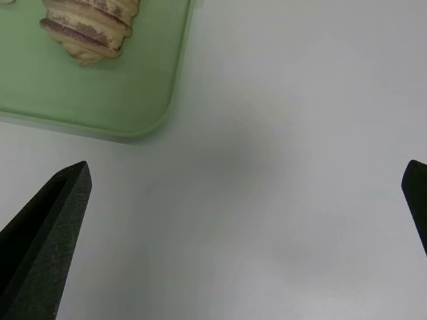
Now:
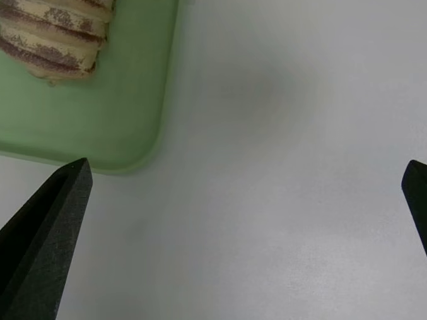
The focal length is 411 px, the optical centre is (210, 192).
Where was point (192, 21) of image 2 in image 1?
[199, 20]
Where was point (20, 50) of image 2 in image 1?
[63, 27]
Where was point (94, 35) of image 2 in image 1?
[123, 21]
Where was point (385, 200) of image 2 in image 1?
[361, 162]
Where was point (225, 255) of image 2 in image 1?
[224, 213]
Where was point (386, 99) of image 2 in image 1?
[356, 79]
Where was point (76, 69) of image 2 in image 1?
[106, 46]
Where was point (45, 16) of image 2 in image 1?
[87, 0]
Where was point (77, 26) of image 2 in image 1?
[110, 11]
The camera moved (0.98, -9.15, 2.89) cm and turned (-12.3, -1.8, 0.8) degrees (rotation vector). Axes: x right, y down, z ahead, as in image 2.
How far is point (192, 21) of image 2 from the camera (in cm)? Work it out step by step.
In image 1: (199, 20)
Lens distortion: small
Corrected for the turn = (199, 20) rotated by (12.3, 1.8, -0.8) degrees = (208, -96)
Shift in y = -96 - 21 = -117 px
Pixels from centre = -96 - 192 = -288 px
Depth = (focal length · move down - pixels from centre · move ahead) / shift = (411 · (-9.15) - (-288) · 2.89) / (-117) = (-3760.65 - (-832.32)) / (-117) = -2928.33 / (-117) = 25.0 cm
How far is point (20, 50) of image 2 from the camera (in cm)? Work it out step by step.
In image 1: (63, 27)
Lens distortion: small
Corrected for the turn = (63, 27) rotated by (12.3, 1.8, -0.8) degrees = (58, -82)
Shift in y = -82 - 50 = -132 px
Pixels from centre = -82 - 192 = -274 px
Depth = (focal length · move down - pixels from centre · move ahead) / shift = (411 · (-9.15) - (-274) · 2.89) / (-132) = (-3760.65 - (-791.86)) / (-132) = -2968.79 / (-132) = 22.5 cm
